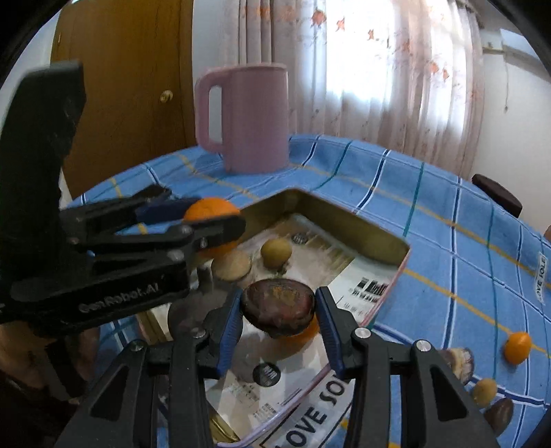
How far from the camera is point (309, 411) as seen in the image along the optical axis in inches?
3.93

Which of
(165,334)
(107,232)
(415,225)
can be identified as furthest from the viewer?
(415,225)

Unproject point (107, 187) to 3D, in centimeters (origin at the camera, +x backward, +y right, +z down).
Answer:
(-31.2, -34.1, -10.0)

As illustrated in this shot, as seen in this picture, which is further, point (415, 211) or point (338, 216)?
point (415, 211)

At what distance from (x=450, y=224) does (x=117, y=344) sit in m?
0.445

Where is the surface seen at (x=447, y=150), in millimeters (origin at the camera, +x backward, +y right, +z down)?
(-1313, 1513, -773)

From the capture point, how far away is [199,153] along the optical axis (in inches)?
16.87

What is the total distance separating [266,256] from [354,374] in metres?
0.143

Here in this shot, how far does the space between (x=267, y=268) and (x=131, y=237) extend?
137mm

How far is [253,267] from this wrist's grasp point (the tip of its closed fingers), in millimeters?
76

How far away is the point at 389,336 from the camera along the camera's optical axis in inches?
5.46

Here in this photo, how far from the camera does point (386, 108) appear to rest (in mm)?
1015

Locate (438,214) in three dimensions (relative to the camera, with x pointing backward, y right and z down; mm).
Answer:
(-270, 263, -38)

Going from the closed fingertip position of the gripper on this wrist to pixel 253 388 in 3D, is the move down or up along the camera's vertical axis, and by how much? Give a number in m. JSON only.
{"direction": "down", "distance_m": 0.062}

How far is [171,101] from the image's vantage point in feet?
2.511

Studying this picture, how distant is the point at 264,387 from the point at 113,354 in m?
0.125

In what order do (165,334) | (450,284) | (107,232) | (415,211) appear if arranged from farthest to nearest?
(415,211)
(450,284)
(165,334)
(107,232)

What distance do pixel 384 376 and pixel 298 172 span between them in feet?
1.237

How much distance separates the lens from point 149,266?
0.065m

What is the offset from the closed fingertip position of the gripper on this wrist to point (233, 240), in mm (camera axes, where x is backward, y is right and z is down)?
(-7, -30, -35)

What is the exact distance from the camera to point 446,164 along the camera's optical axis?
4.567 feet

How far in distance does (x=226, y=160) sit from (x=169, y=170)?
4.79 inches

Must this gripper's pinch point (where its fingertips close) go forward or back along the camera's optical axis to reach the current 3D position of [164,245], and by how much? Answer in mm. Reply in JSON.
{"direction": "back", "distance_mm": 42}

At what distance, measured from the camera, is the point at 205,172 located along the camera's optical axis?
1.309ft

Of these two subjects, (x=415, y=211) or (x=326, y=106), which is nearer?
(x=415, y=211)

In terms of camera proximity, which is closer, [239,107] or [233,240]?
[233,240]

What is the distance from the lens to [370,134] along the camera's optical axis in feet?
3.551
